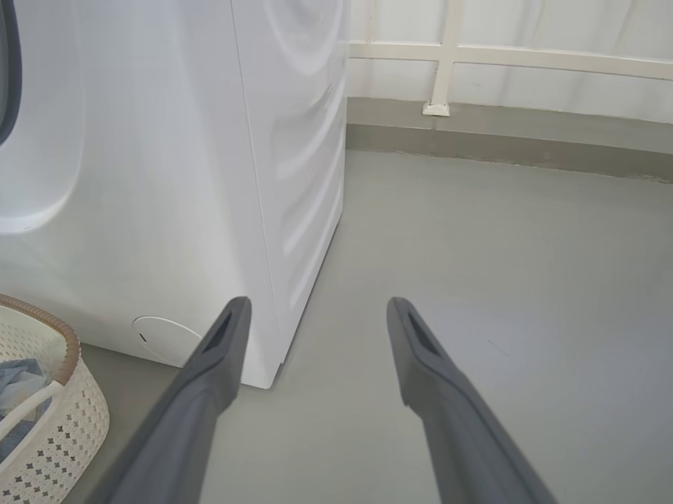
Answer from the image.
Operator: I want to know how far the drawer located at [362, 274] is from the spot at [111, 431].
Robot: I can't see the drawer here.
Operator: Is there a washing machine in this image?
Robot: yep
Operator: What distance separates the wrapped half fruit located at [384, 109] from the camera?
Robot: I can't tell, because I don't see any wrapped half fruit.
